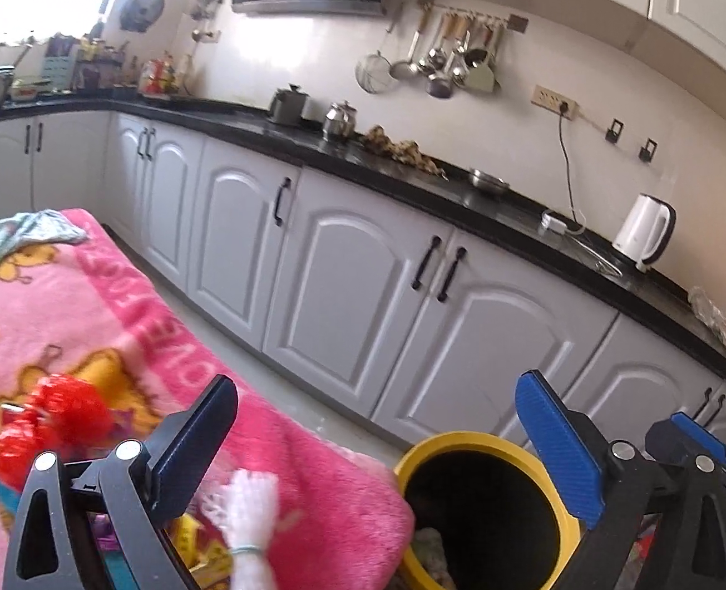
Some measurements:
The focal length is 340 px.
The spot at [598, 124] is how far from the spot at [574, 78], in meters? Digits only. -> 0.181
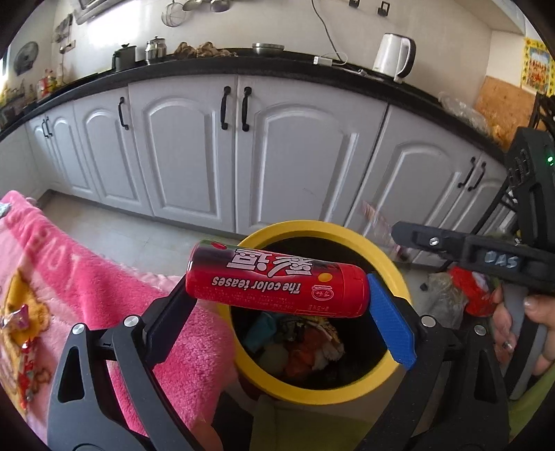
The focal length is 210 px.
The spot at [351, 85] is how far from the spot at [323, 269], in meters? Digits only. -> 0.489
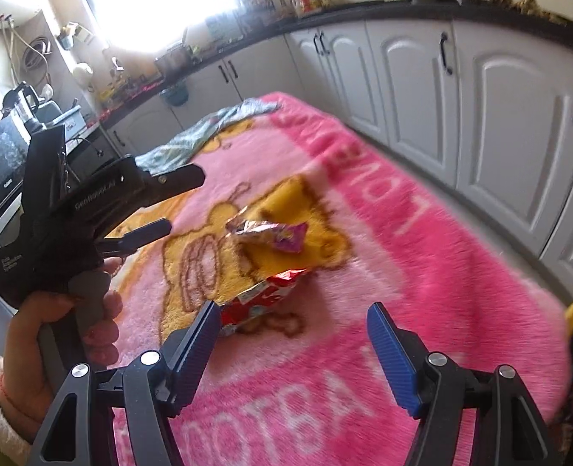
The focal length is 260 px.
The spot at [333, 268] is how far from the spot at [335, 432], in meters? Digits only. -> 0.128
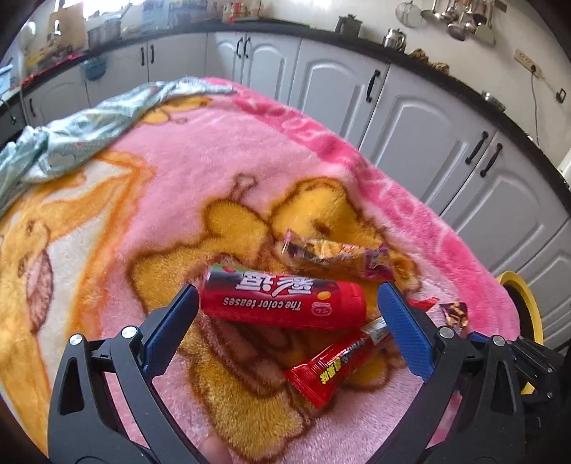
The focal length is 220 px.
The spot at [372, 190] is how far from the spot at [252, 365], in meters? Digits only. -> 0.205
